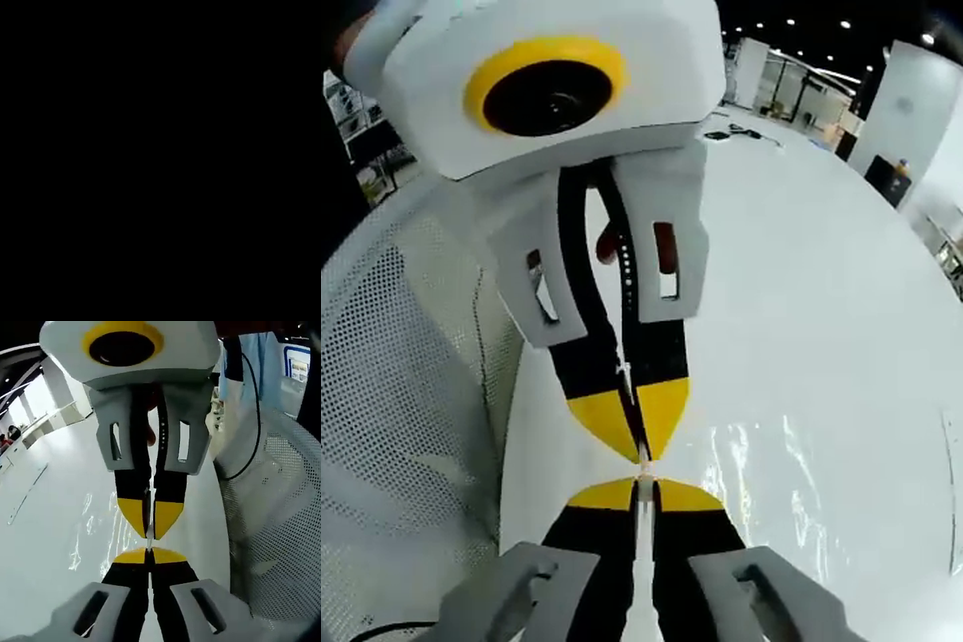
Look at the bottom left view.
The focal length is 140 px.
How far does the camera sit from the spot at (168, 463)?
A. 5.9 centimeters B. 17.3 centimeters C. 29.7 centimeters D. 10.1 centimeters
D

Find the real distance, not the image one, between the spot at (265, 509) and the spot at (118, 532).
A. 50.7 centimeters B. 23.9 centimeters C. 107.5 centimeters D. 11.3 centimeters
B

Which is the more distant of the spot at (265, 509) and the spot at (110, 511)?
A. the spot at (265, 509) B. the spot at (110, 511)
B

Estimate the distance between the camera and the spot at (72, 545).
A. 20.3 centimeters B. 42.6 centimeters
A

